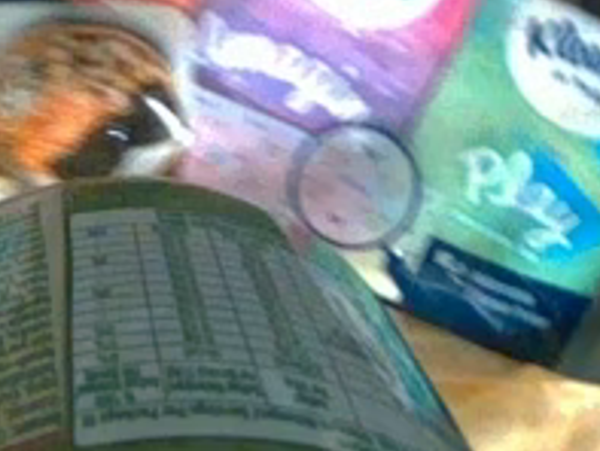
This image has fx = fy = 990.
Operator: What depth would a depth sensor at the camera report for pixel (x=324, y=297)? Reply in plain English.
Robot: It's 9.1 cm away.
Operator: Would you say pixel (x=138, y=123) sits under 14 cm away from the camera?
Robot: No.
Operator: Is pixel (x=549, y=385) farther from the camera than pixel (x=229, y=287), or is it the other way around? Reply in plain English.
Robot: My answer is pixel (x=549, y=385).
